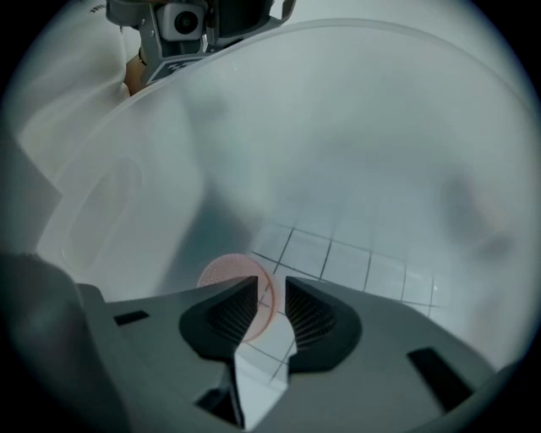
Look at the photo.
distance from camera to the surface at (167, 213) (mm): 210
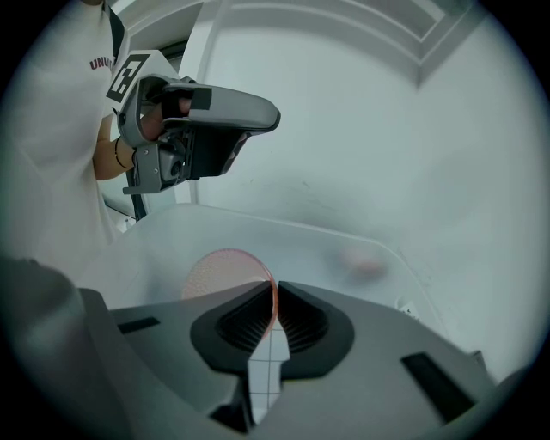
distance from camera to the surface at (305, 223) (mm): 644
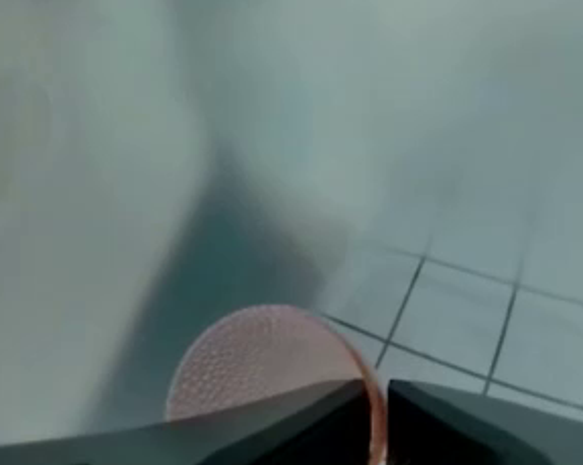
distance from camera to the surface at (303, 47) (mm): 207
